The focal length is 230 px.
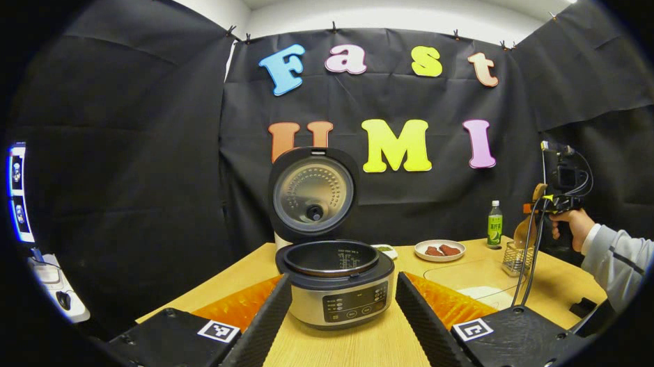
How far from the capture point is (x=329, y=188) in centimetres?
53.1

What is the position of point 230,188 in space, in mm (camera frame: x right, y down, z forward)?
(-494, 27, 1063)

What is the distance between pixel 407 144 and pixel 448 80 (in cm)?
52.0

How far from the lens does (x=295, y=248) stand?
472 millimetres

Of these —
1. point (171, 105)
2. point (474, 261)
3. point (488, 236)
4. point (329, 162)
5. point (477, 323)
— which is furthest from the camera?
point (171, 105)

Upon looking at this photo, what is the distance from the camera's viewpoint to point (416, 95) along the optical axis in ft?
3.388

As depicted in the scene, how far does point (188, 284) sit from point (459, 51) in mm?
2086

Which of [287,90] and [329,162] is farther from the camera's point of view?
[287,90]

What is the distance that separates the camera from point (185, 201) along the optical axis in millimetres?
857

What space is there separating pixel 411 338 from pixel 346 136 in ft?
3.256

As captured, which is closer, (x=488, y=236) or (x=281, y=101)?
(x=488, y=236)

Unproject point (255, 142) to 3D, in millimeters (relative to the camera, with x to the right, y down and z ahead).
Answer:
(-366, -233, 1075)

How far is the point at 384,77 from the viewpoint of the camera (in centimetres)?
104.9

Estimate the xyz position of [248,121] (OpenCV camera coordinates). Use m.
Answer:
(-0.419, -0.370, 1.084)

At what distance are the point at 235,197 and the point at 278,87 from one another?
0.696 m

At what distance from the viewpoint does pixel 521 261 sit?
412 millimetres

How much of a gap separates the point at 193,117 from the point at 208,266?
82.4 centimetres

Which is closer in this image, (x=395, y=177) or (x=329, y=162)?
(x=329, y=162)

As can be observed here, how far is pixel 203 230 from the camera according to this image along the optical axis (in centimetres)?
92.3

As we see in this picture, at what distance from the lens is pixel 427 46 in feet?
3.241

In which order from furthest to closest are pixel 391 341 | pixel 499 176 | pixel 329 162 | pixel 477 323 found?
pixel 499 176 → pixel 329 162 → pixel 391 341 → pixel 477 323

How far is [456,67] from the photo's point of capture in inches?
38.25

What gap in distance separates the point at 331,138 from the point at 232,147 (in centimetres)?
51.9
